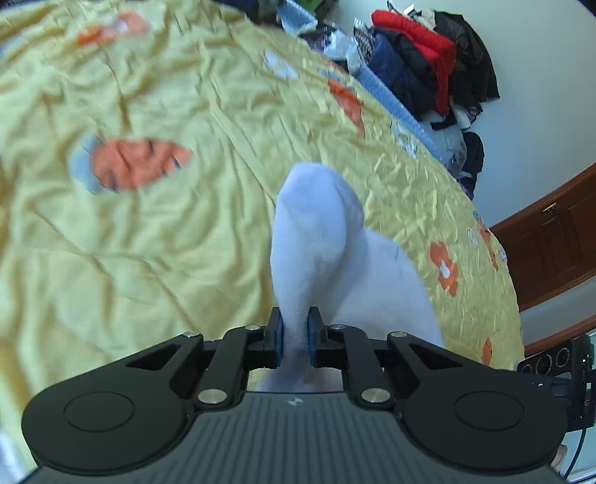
### Guess how far the surface at (389, 207) is from the lens. A rough figure will do. Write numbers in words.
thirty-five centimetres

### How far into the scene is the surface at (393, 120), counting from the camera? A rough figure will do. Write numbers in words.
fifty-five centimetres

### What's the camera depth reading for the surface at (224, 318)? A rough figure will do. Write numbers in words.
sixteen centimetres

### What's the camera's distance to the surface at (331, 157)? A rough figure will do. Write numbers in words.
thirty-two centimetres

